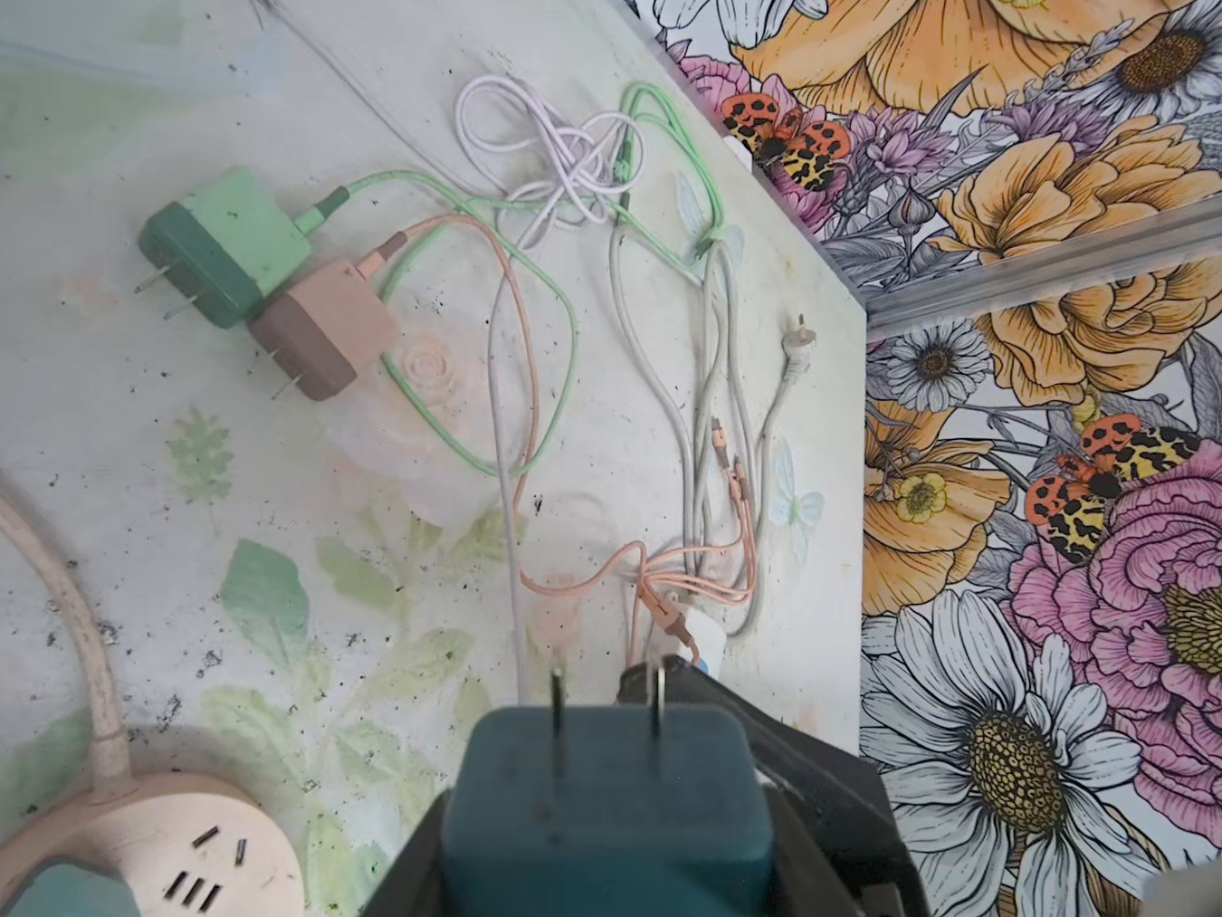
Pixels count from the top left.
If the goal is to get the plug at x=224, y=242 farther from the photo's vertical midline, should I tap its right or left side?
right
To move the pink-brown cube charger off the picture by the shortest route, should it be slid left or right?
left
